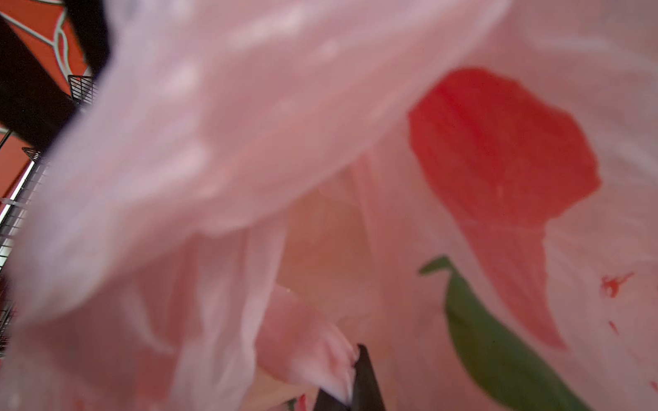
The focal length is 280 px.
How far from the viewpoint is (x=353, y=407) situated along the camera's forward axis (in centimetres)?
7.0

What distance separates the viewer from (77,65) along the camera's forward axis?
0.512 m

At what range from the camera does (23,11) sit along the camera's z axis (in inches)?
19.11

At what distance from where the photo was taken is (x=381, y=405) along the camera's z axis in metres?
0.069

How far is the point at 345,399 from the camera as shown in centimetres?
7.4

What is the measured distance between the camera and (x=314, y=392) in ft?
0.307

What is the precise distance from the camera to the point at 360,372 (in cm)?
8.0

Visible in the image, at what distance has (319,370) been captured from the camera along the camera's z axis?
0.071 metres
